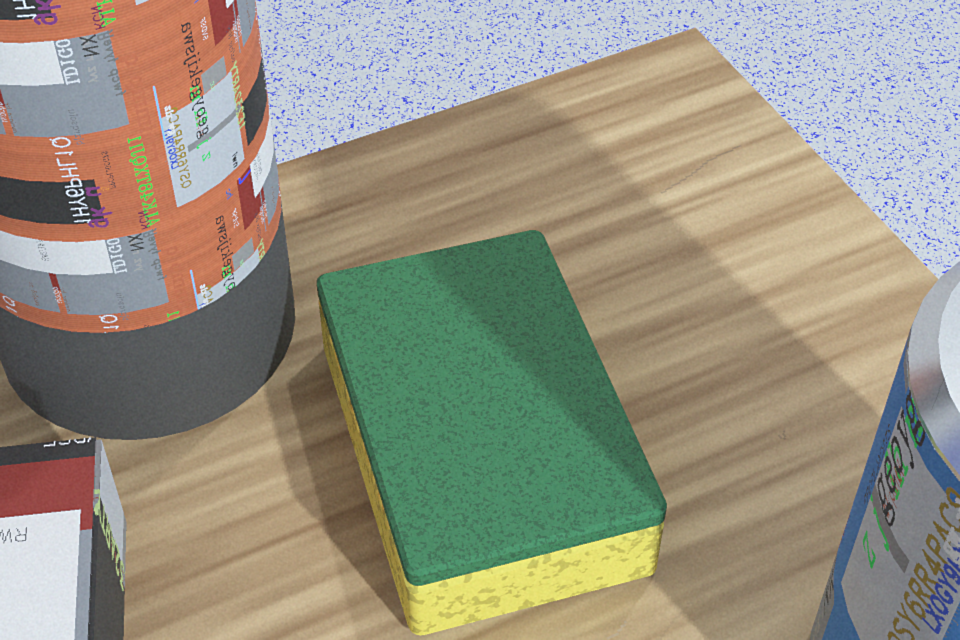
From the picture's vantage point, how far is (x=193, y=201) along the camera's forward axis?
0.322 meters

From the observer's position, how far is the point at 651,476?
33.0 cm

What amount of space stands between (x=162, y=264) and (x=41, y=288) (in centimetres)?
2.7

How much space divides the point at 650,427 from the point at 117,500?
5.05 inches

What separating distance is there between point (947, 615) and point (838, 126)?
1.688 meters

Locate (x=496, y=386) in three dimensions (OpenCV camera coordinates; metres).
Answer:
(0.004, 0.015, 0.346)

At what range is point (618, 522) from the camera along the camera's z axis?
12.70 inches

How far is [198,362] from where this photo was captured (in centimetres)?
35.7

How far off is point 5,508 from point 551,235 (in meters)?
0.167

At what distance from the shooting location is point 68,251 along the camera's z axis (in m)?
0.320

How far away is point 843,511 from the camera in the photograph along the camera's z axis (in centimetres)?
35.7

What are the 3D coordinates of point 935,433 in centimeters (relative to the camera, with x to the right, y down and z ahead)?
(7.2, 1.8, 23.9)

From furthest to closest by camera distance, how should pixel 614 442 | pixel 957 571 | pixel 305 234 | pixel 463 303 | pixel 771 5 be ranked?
pixel 771 5 > pixel 305 234 > pixel 463 303 > pixel 614 442 > pixel 957 571

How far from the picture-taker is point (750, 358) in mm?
388

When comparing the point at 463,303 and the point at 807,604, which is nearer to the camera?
the point at 807,604

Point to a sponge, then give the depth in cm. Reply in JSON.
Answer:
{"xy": [487, 431], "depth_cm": 33.8}

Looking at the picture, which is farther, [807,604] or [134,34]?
[807,604]

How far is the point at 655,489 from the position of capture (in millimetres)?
328
